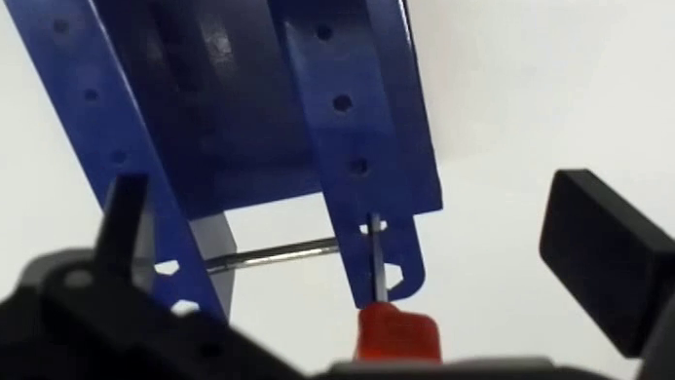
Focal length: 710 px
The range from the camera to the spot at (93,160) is 8 inches.
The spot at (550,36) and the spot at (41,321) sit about 9 inches from each other.
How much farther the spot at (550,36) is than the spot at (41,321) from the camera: 7 inches.
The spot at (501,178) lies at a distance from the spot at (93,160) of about 7 inches.
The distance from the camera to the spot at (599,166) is 12 inches.
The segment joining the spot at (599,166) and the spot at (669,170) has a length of 1 inch.
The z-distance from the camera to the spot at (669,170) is 12 inches.
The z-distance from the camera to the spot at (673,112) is 12 inches.
